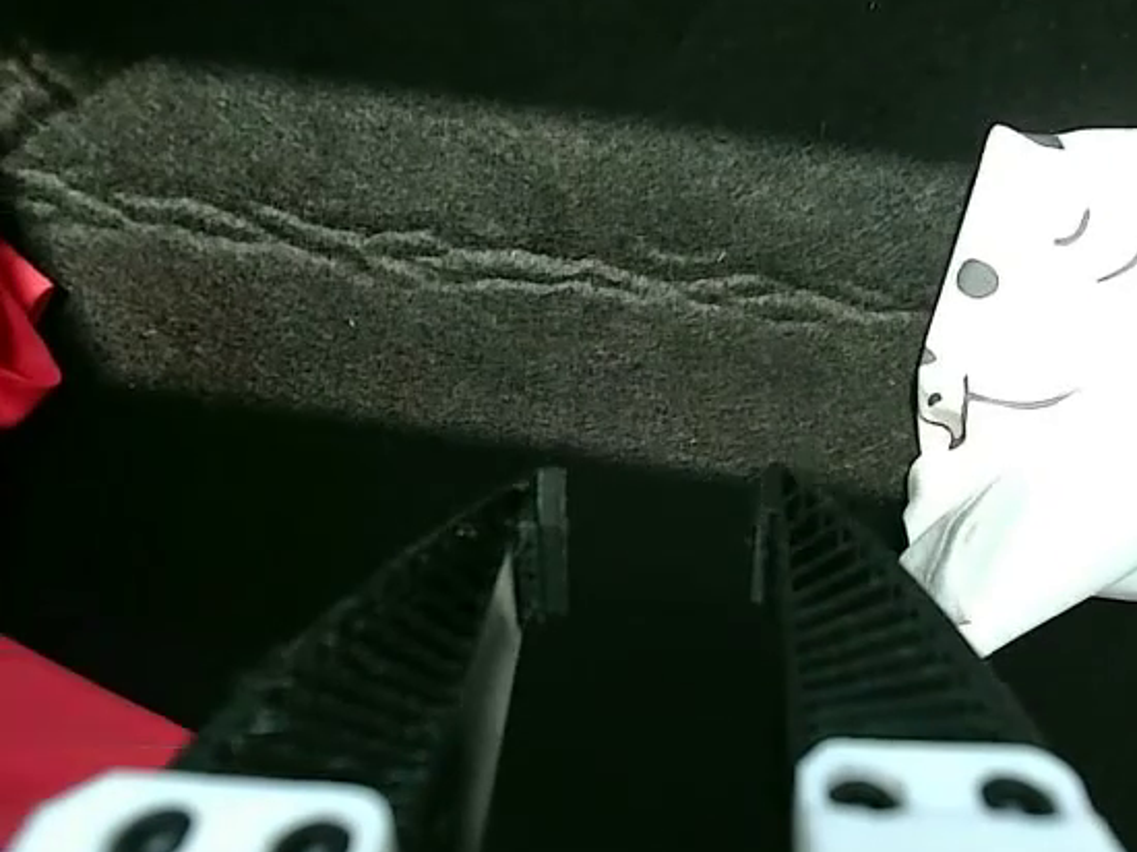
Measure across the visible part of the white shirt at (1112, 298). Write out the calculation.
True span: about 12.4 cm
Opposite edges: (1112, 129), (1112, 598)
Span in pixels = 598 - 129 = 469 px
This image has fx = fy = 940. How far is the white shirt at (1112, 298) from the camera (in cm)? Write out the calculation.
Distance from the camera = focal length * true span / span in pixels = 940 * 12.4 / 469 = 24.9 cm
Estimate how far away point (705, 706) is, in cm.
26.8
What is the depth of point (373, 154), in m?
0.229
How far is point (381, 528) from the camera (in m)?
0.252
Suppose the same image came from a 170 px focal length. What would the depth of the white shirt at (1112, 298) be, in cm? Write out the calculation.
Distance from the camera = focal length * true span / span in pixels = 170 * 12.4 / 469 = 4.5 cm
